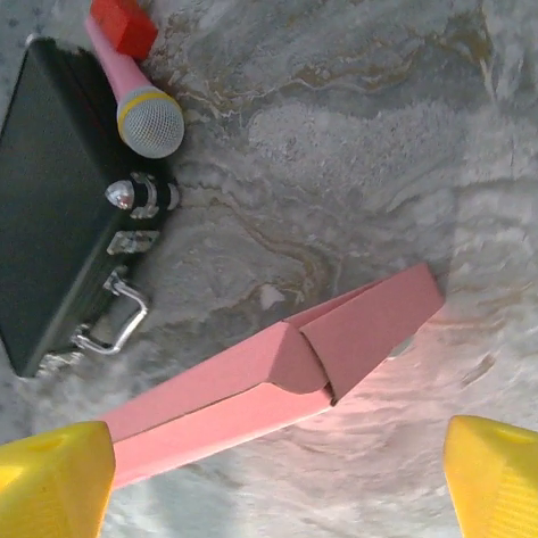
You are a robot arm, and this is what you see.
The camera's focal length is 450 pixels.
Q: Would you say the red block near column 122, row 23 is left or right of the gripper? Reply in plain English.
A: Left, as far as I can tell.
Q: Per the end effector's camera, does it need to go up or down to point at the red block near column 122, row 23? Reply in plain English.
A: Up, in the image.
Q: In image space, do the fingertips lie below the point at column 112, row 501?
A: No.
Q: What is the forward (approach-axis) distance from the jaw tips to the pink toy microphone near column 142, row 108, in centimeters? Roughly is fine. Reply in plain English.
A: 28 cm in the pointing direction.
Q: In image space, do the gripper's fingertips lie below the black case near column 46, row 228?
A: Yes.
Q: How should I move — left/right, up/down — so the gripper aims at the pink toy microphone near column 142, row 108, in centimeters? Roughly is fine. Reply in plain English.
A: Translate 10 cm to the left and 4 cm up.
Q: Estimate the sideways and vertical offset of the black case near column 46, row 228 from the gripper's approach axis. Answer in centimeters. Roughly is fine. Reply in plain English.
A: The in-plane displacement from the gripper axis to the black case near column 46, row 228 amounts to 21 cm to the left and 6 cm down.
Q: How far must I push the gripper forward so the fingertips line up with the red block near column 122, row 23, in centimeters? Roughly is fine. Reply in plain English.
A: Approx. 35 cm.
